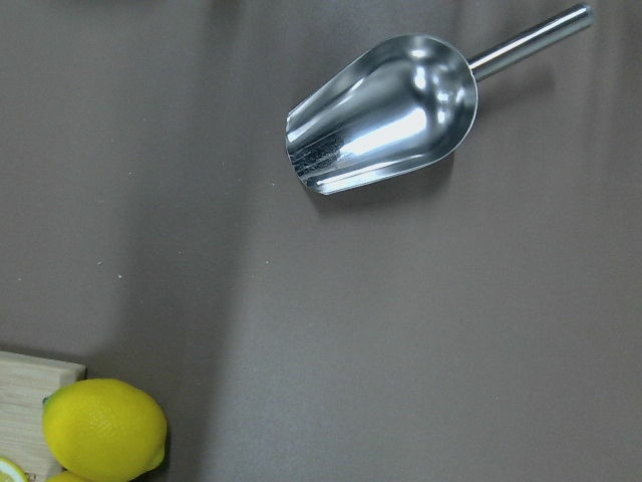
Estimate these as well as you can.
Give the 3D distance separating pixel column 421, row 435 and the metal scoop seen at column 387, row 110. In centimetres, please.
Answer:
Roughly 25.9cm
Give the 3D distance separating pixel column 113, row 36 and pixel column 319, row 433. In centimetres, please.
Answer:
Roughly 36.0cm
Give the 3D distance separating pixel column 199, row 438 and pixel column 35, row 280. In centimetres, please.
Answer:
Roughly 18.2cm
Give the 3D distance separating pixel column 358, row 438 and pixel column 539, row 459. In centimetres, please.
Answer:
Roughly 15.0cm
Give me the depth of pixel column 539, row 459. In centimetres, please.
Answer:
Roughly 38.1cm
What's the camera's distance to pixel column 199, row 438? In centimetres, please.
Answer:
Roughly 37.3cm
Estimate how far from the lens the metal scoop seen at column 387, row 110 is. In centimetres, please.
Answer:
Roughly 34.7cm
